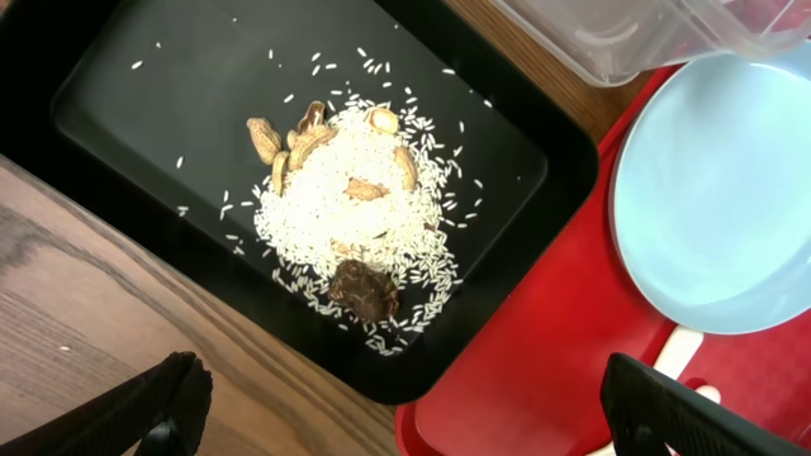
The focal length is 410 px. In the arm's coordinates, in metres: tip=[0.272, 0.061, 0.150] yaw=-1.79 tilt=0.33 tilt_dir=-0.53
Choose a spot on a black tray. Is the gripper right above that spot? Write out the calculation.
Black tray: pixel (99, 133)
Where the gripper would land: (377, 249)
Gap right in the image ≈ -0.153 m
Gap up in the image ≈ 0.066 m
Image right, in the arm's axes = (cos(yaw), sin(yaw)) = (cos(-1.79), sin(-1.79)) = (-0.217, -0.976)
Image up, in the arm's axes = (-sin(yaw), cos(yaw)) = (0.976, -0.217)
Move = gap right · image right + gap up · image up = -0.153 · (-0.217, -0.976) + 0.066 · (0.976, -0.217) = (0.098, 0.135) m
New position = tip + move = (0.272, 0.061) + (0.098, 0.135) = (0.370, 0.196) m
Length of the move = √(0.098² + 0.135²) = 0.167 m
Lined up (within 0.02 m)? 0.167 ≥ 0.02, so no
